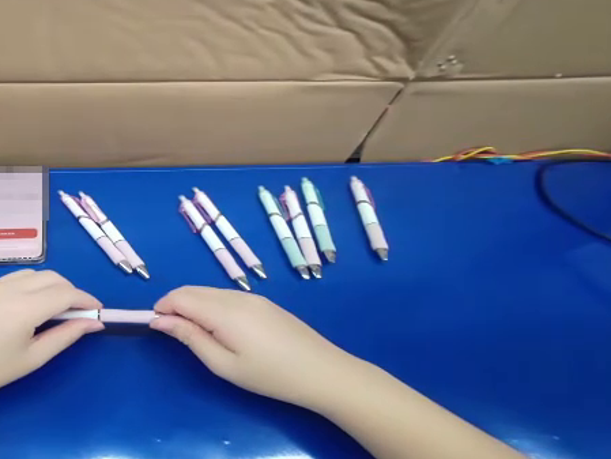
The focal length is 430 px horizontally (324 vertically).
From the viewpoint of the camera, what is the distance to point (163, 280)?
357 mm

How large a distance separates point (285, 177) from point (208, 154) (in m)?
0.090

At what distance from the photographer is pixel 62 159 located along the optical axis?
0.420 m

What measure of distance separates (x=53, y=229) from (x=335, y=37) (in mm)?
345

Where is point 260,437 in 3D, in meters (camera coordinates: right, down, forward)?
(-0.025, 0.173, 0.297)

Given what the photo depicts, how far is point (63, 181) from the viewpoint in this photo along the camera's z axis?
0.407 m

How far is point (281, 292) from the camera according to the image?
39.3 centimetres

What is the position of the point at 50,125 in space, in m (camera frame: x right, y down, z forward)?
(-0.240, -0.146, 0.391)

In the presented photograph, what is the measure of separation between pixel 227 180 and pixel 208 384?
28.4 cm

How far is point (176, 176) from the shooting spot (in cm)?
47.1

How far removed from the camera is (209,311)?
279 mm

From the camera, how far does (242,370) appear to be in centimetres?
26.8

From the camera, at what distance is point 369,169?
0.604 meters

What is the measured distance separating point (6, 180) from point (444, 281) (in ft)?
1.373

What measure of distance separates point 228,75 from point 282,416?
14.82 inches

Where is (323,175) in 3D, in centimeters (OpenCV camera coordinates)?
(1.9, -8.1, 55.8)

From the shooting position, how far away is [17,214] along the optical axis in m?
0.349
